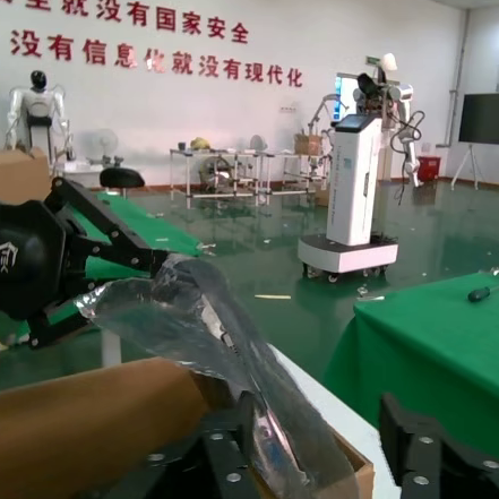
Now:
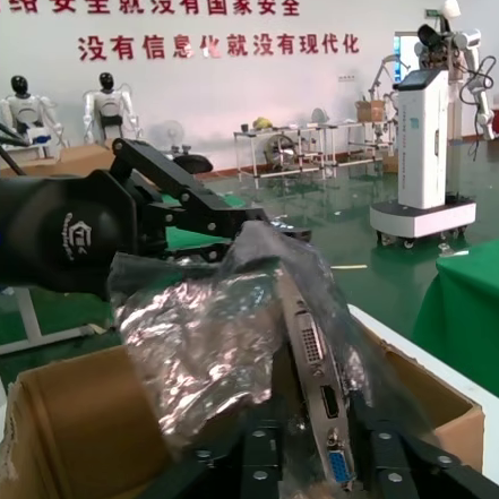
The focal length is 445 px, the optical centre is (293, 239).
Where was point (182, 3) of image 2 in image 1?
[130, 14]
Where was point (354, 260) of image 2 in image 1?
[279, 290]
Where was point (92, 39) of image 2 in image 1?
[27, 33]
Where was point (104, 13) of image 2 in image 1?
[44, 9]
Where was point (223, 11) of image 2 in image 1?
[171, 28]
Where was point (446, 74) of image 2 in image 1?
[379, 121]
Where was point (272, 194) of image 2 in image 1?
[203, 214]
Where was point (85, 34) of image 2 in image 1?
[20, 27]
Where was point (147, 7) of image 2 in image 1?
[92, 11]
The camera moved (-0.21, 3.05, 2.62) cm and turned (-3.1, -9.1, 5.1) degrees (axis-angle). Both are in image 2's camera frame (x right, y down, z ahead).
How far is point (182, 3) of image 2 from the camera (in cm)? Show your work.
Same point in image 1: (130, 14)
Lens distortion: small
With the camera's turn undone = (130, 14) rotated by (3.1, 9.1, -5.1) degrees = (183, 7)
Parallax in y = 7 − 3 = 4 px, too small to triangulate
Depth by eye ≈ 571.1 cm
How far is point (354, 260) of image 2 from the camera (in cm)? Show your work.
Same point in image 1: (279, 290)
Lens distortion: small
With the camera's turn undone = (279, 290) rotated by (3.1, 9.1, -5.1) degrees = (353, 264)
Parallax in y = 264 − 260 = 4 px, too small to triangulate
Depth by eye ≈ 308.9 cm
